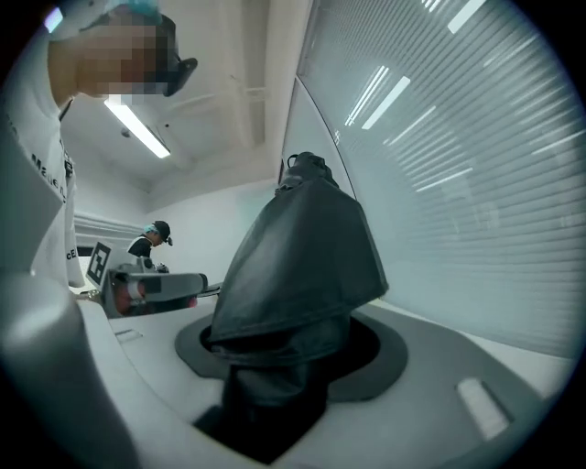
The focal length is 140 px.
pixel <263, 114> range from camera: 2.598 m
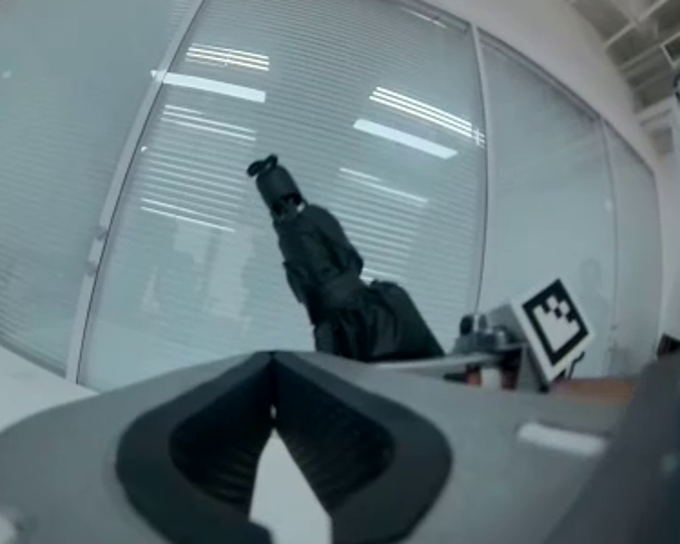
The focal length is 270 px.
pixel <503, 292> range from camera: 1.150 m
